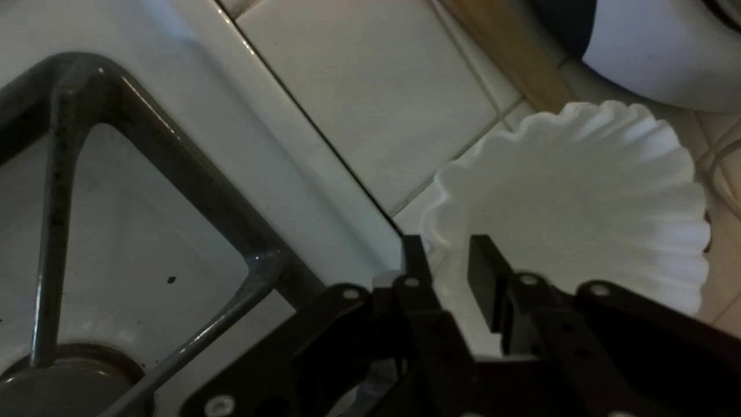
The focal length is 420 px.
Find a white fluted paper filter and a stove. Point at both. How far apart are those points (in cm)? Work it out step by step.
White fluted paper filter: pixel (575, 187), depth ≈ 19.2 cm
Stove: pixel (165, 216), depth ≈ 21.2 cm
Difference in the image plane ≈ 19.5 cm
Depth difference = 21.2 - 19.2 = 2.0 cm
Total distance = √(difference in the image plane² + depth difference²) = √(19.5² + 2.0²) = 19.6 cm
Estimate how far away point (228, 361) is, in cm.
23.1
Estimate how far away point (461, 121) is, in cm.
21.9
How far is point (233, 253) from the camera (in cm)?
22.5
